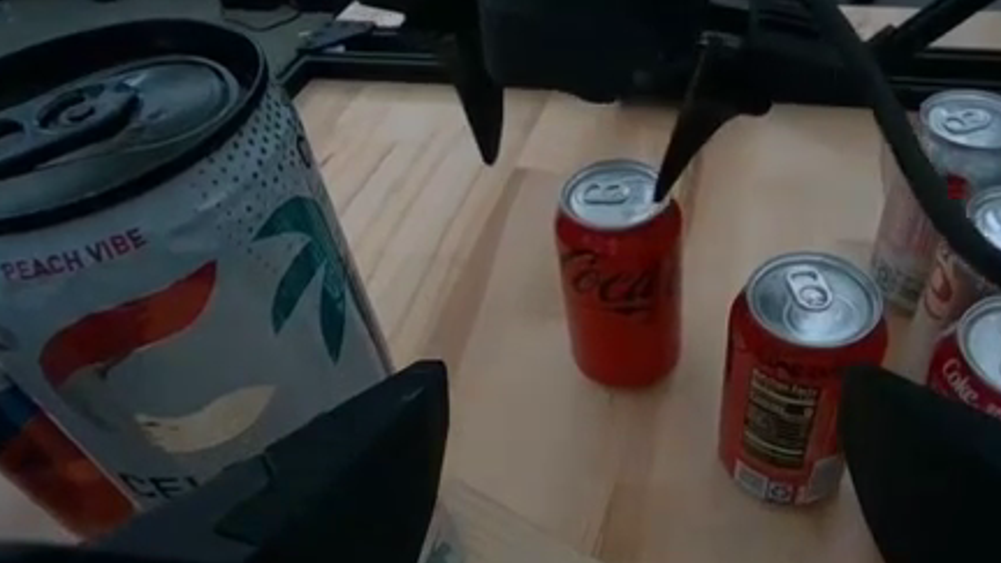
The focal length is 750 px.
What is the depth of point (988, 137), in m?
0.372
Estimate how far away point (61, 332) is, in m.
0.100
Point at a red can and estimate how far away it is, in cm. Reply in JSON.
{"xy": [615, 228], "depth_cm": 34.0}
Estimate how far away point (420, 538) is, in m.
0.094
